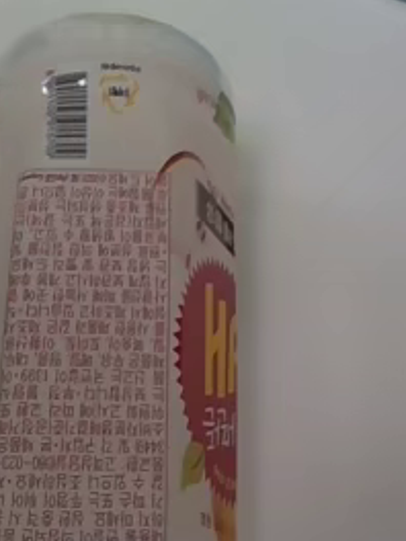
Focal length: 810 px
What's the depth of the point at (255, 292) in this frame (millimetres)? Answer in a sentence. The camera sees the point at (255, 292) at a depth of 244 millimetres.
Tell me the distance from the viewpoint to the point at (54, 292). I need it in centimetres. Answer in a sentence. Along the camera's viewing axis, the point at (54, 292) is 17 centimetres out.
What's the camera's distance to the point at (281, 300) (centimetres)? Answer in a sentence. Looking through the camera, the point at (281, 300) is about 24 centimetres away.
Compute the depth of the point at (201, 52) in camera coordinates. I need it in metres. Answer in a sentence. Looking through the camera, the point at (201, 52) is about 0.21 metres away.
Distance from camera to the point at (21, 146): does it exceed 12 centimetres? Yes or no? Yes.
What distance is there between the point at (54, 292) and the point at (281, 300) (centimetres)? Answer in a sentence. The point at (54, 292) and the point at (281, 300) are 9 centimetres apart.
